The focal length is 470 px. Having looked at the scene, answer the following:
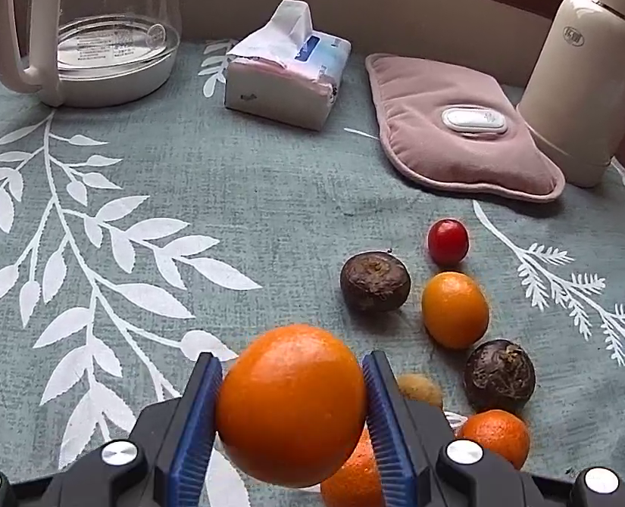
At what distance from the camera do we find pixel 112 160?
12.30 inches

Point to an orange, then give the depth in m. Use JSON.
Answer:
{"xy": [289, 402], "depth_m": 0.095}

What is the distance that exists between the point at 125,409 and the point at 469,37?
0.623 metres

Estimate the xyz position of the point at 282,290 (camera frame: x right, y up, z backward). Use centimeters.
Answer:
(-1.7, -2.1, -26.6)

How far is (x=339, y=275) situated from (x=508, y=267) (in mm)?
128

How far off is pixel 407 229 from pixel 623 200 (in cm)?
29.6

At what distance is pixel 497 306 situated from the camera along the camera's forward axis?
0.938 ft

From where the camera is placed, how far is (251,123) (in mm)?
381

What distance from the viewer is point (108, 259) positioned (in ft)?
0.831

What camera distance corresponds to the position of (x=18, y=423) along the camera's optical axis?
0.175 metres

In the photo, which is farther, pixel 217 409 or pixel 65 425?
pixel 65 425

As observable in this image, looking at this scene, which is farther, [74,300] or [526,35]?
[526,35]

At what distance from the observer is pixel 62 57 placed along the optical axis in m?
0.344

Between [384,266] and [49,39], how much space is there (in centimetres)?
32.4

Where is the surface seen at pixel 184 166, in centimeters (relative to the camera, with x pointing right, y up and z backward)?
(-9.1, 6.2, -31.9)

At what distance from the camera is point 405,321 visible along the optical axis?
26.6cm

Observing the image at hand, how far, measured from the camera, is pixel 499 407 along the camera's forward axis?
22.2cm

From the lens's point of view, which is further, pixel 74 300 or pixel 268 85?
pixel 268 85
